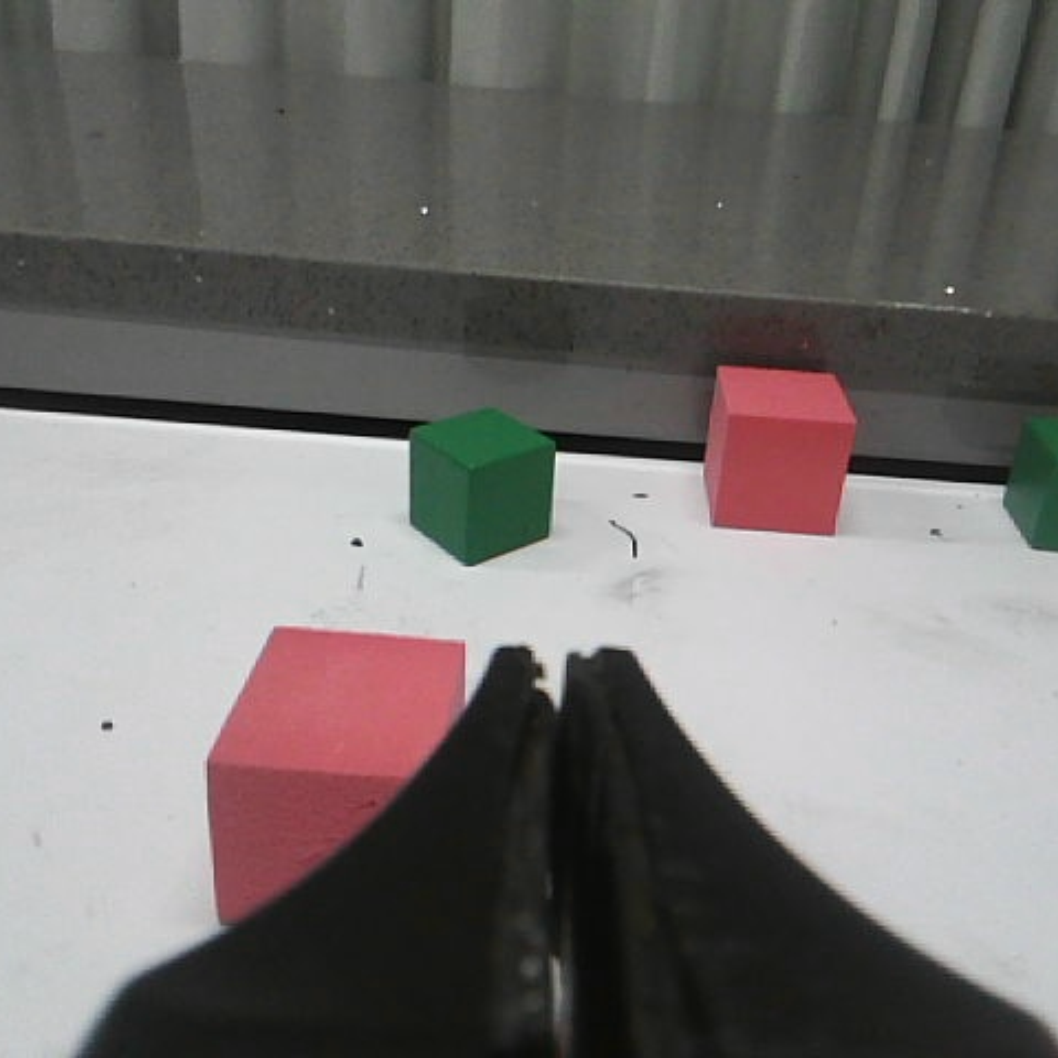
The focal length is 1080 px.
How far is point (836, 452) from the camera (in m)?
0.499
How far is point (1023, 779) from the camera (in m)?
0.379
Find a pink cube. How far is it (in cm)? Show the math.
Location: (781, 424)
Edge pixels: (774, 530), (786, 372)
Size in pixels = sqrt((786 - 774)^2 + (530 - 372)^2) = 158 px
Physical size ≈ 7.9 cm
Distance = focal length * physical size / size in pixels = 1080 * 7.9 / 158 = 54.0 cm
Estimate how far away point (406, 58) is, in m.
1.126
